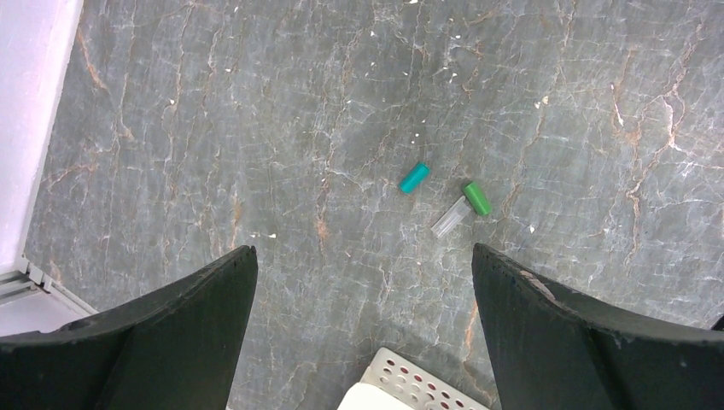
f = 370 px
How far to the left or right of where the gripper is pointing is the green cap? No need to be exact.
9 cm right, approximately.
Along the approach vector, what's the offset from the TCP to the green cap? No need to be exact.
14 cm ahead.
